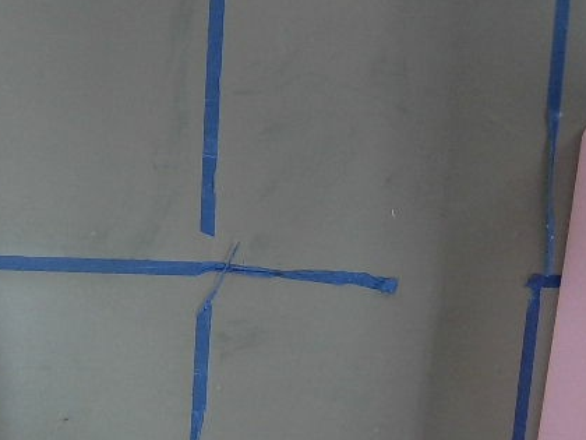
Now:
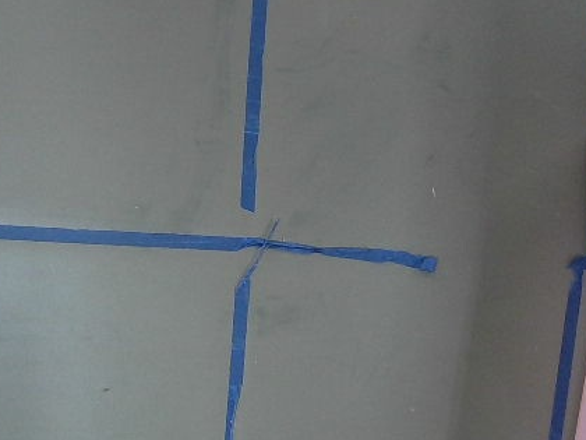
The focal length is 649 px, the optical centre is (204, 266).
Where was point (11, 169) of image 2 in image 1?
out of view
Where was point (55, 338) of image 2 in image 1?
[11, 369]
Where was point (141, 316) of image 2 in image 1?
[101, 344]
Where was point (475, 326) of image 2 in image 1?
[436, 346]
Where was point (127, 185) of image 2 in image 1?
[84, 210]
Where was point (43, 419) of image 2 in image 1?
out of view
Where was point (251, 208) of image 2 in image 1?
[211, 232]
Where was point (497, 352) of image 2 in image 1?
[458, 371]
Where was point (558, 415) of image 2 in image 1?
[519, 432]
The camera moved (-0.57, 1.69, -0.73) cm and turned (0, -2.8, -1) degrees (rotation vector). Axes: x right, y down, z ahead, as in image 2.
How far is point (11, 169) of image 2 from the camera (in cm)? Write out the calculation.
Same point in image 1: out of view, so can't triangulate
Depth by eye ≈ 43.9 cm
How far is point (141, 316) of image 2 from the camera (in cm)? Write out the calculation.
Same point in image 1: (101, 344)
Lens distortion: small
Without the rotation = (101, 344) rotated by (0, 2.8, 1) degrees = (132, 342)
Disparity in y = 342 - 316 = 26 px
Pixels from centre = 342 - 266 = 76 px
Depth = (focal length * move down - pixels from centre * move ahead) / disparity = (649 * 1.69 - 76 * (-0.73)) / 26 = (1096.81 - (-55.48)) / 26 = 1152.29 / 26 = 44.3 cm
